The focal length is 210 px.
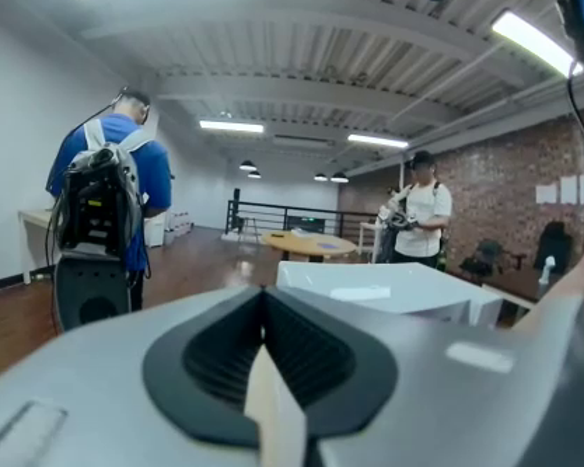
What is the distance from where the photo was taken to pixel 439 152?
3568 millimetres

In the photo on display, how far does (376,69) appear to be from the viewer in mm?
2079

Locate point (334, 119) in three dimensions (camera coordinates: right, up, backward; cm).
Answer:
(91.4, 223.6, -386.5)

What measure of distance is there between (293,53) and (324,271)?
252.0 cm

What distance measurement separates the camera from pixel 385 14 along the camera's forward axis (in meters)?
1.09

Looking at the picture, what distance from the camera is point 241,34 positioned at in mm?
1522

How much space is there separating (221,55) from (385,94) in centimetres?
233.9

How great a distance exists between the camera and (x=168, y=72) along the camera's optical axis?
6.837ft

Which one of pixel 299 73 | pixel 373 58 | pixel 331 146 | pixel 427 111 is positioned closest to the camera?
pixel 373 58

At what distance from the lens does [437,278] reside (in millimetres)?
482

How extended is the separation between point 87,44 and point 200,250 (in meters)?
3.37

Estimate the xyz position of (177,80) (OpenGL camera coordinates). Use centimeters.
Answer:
(-161.6, 216.3, -222.3)

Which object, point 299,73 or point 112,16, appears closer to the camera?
point 112,16

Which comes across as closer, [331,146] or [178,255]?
[178,255]

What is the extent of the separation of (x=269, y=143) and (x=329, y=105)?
214.4 cm

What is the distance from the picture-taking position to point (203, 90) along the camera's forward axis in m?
2.31

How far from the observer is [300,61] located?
2015 millimetres
